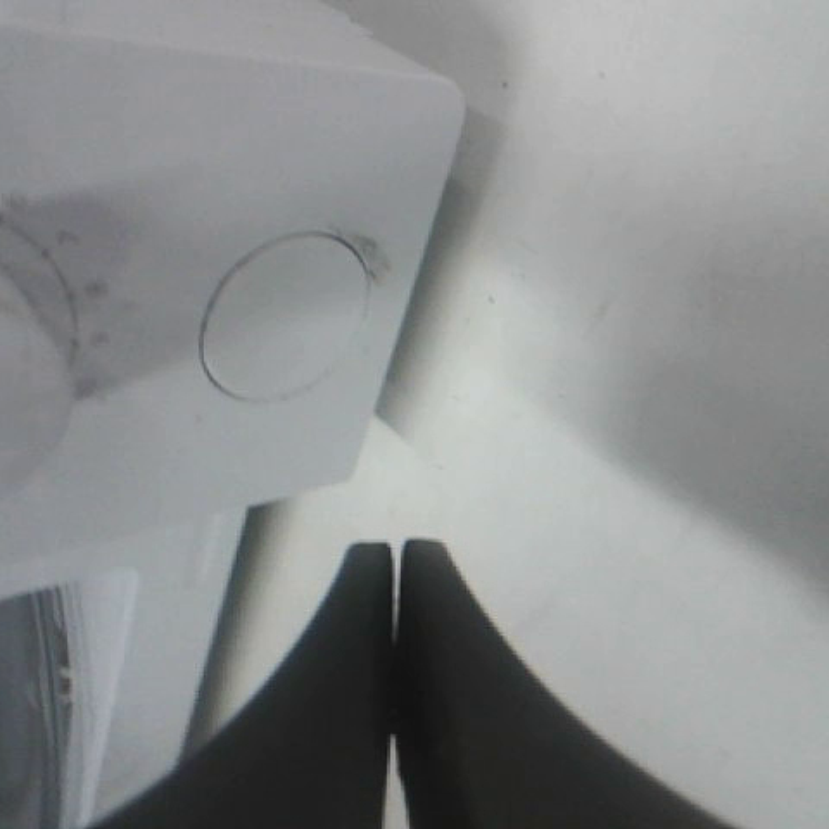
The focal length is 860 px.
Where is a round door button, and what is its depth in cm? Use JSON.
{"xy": [289, 310], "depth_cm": 15.2}
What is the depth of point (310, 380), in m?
0.166
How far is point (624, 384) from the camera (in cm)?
15.3
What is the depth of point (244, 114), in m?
0.127
